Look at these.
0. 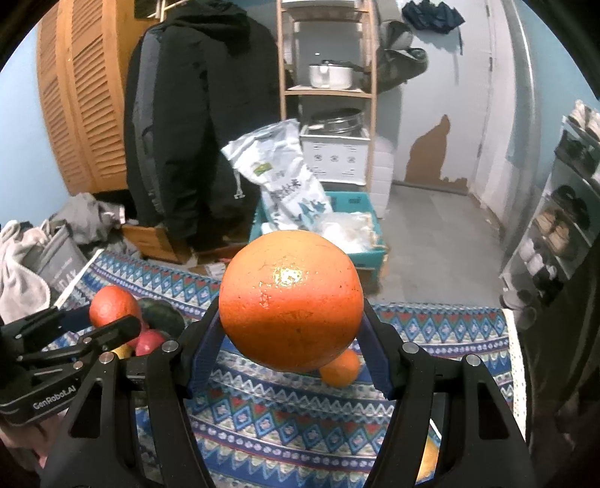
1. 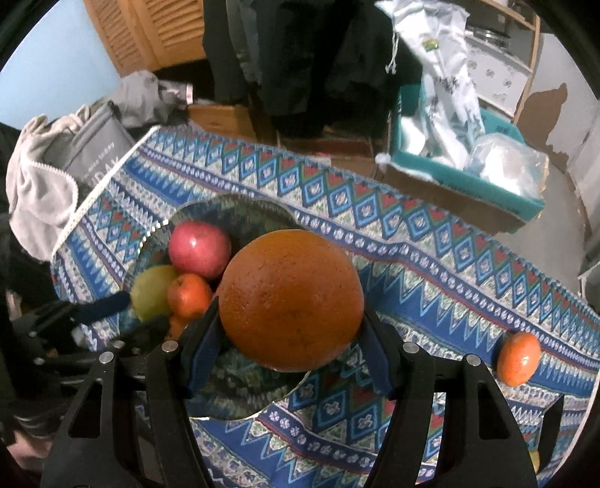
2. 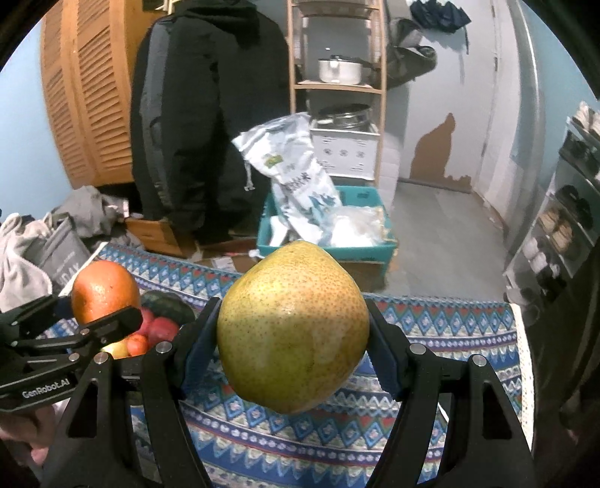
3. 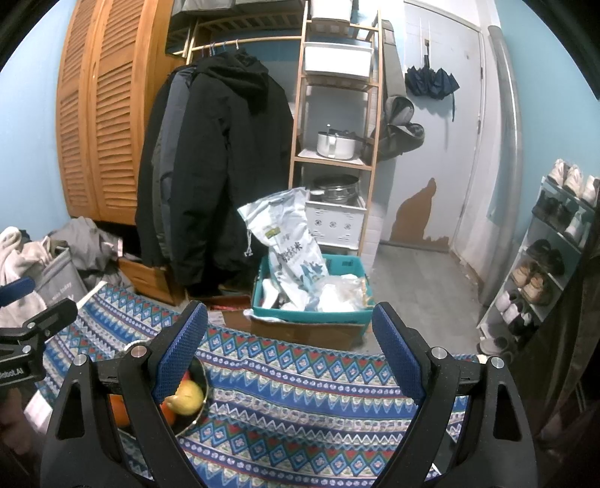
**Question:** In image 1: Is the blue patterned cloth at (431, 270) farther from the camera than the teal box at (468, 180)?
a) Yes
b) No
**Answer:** b) No

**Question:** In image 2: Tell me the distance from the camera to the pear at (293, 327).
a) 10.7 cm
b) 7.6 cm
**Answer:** b) 7.6 cm

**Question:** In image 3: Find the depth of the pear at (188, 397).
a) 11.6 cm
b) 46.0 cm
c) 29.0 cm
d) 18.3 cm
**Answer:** c) 29.0 cm

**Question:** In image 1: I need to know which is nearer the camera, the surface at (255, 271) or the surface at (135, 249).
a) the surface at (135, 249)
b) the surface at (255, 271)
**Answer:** b) the surface at (255, 271)

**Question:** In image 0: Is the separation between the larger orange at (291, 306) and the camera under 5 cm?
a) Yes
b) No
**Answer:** b) No

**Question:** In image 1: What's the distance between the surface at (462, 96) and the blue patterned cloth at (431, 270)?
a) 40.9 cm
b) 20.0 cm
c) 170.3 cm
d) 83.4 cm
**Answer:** a) 40.9 cm

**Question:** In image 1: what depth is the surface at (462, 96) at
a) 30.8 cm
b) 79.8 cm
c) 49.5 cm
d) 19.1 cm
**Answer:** a) 30.8 cm

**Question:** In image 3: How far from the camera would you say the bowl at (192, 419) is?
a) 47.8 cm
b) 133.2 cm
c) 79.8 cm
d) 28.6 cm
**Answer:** d) 28.6 cm

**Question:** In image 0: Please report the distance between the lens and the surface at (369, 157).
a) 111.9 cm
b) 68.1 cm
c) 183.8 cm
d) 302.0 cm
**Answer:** b) 68.1 cm

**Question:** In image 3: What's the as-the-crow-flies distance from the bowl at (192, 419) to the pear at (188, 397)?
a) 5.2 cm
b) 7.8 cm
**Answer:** a) 5.2 cm

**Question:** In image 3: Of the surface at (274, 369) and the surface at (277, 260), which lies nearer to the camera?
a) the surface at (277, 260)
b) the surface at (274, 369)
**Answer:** b) the surface at (274, 369)

